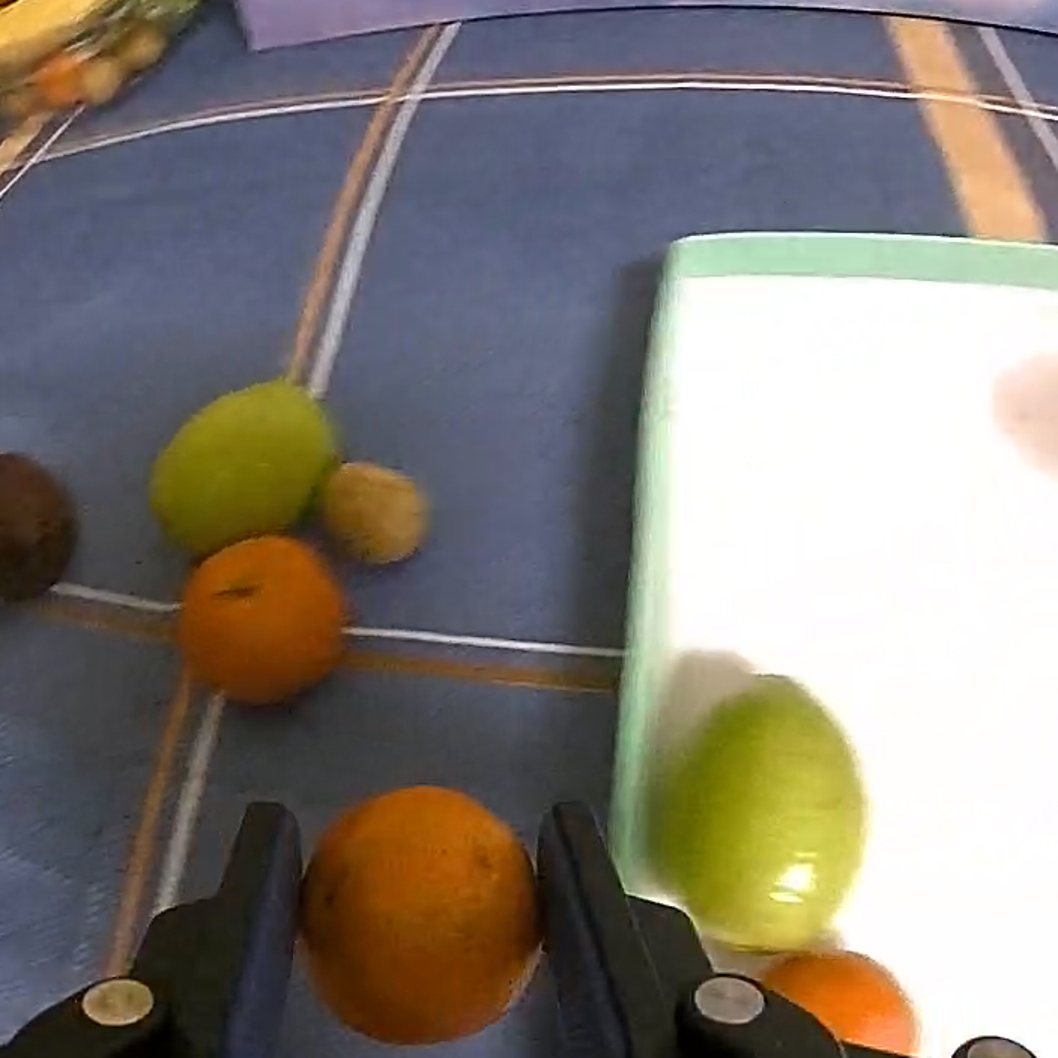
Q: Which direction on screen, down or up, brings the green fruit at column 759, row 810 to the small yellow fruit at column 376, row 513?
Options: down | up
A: up
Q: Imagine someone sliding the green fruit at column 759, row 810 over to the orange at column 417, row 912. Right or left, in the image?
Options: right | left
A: left
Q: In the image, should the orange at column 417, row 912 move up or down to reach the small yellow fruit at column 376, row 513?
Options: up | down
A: up
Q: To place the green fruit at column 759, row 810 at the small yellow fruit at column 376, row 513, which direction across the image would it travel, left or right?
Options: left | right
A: left
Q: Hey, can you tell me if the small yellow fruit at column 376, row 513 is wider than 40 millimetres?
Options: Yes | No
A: No
